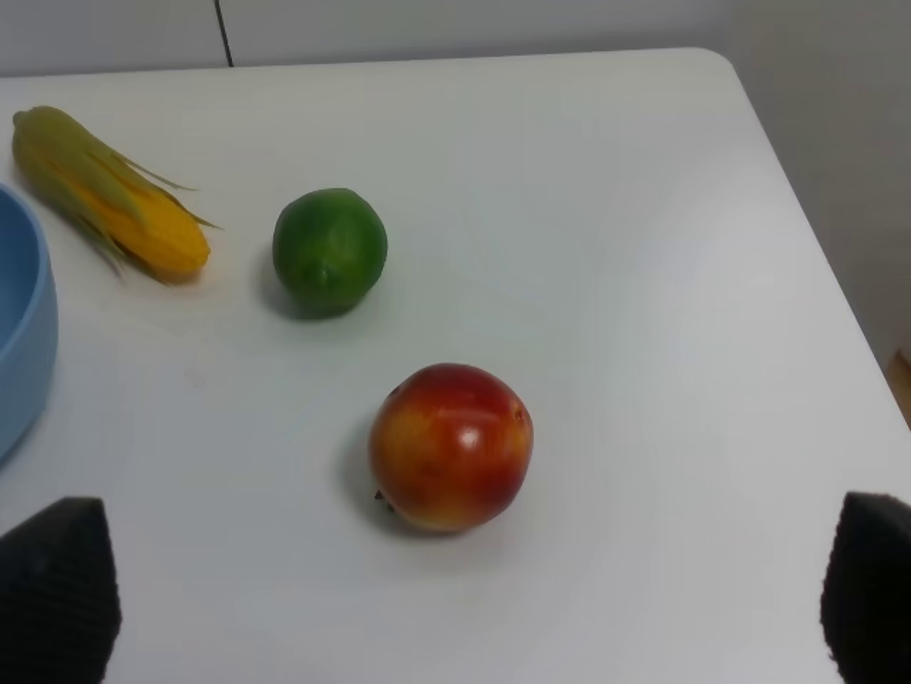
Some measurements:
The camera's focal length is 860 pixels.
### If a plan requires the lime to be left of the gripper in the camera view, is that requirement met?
Yes.

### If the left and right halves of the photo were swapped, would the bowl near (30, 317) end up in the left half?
No.

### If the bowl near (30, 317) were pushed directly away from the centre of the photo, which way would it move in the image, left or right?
Left.

